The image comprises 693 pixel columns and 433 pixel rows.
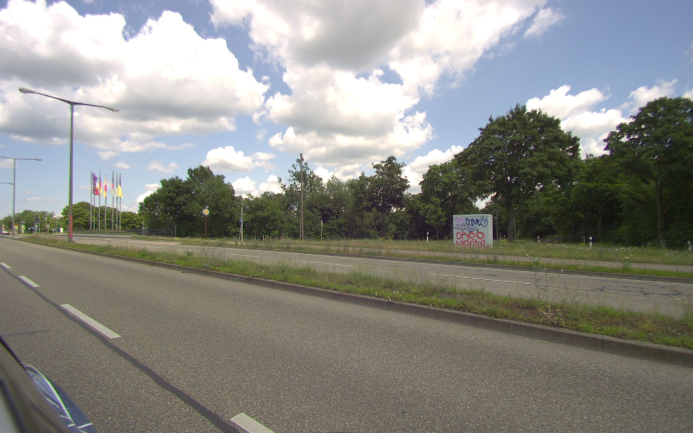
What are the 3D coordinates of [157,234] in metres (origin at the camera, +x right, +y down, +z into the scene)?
(-27.87, 2.79, 54.81)

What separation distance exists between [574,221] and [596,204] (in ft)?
44.5

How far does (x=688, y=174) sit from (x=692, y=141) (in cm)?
268

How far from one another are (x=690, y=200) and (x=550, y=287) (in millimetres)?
34405

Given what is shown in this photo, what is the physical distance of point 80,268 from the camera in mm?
12573

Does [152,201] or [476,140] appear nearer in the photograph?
[476,140]

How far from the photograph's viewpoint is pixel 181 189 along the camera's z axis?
48914 millimetres

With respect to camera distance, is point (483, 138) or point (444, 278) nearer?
point (444, 278)

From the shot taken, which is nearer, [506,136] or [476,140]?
[506,136]

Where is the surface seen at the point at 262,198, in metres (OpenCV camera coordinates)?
(-10.14, -2.07, 46.68)

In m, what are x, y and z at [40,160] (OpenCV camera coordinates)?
(-41.36, -7.41, 49.49)

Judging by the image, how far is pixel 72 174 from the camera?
25.3 metres

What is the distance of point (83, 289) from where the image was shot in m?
8.29

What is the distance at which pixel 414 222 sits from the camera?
224 feet

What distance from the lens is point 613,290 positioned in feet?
26.6

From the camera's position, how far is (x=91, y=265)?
13.4 metres

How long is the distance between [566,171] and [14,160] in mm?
65864

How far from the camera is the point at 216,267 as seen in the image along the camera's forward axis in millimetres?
10145

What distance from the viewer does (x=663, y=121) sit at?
3173cm

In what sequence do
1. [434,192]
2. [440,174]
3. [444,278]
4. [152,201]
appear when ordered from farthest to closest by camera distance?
[434,192] > [440,174] > [152,201] > [444,278]

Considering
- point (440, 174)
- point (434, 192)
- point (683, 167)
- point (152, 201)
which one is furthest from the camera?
point (434, 192)

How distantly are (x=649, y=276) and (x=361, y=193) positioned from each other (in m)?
31.4

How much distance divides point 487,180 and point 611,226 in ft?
71.3
